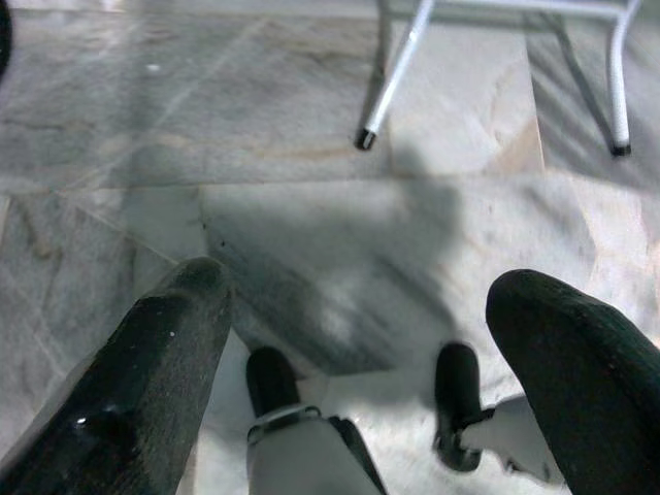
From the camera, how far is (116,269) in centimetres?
64.7

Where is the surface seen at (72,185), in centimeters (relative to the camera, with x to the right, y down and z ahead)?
(-41.7, -10.5, 65.8)

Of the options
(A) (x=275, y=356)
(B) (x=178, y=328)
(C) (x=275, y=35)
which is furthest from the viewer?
(C) (x=275, y=35)

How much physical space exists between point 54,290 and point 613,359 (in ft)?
2.422

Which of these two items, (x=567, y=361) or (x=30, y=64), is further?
(x=30, y=64)

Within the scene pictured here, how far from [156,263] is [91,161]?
0.199 meters

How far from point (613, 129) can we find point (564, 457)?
91.1 cm

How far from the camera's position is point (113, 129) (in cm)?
68.1

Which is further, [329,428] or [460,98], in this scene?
[460,98]

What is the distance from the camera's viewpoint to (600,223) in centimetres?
79.0

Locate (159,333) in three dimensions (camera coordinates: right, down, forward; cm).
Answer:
(-2.7, 1.3, 6.5)

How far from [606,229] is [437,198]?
34.2cm

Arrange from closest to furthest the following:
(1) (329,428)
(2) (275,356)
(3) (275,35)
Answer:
1. (1) (329,428)
2. (2) (275,356)
3. (3) (275,35)

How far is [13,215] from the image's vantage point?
2.096ft

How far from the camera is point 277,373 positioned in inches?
24.65

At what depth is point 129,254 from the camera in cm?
65.3

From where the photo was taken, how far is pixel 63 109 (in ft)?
2.218

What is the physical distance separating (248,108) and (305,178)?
0.522 ft

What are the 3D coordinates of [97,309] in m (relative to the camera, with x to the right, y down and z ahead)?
(-0.363, 0.089, 0.635)

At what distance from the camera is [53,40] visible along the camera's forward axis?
69.5 centimetres

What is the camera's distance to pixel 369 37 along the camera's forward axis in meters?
0.772

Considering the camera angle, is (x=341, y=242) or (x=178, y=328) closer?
(x=178, y=328)

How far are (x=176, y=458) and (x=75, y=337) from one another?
2.197 ft
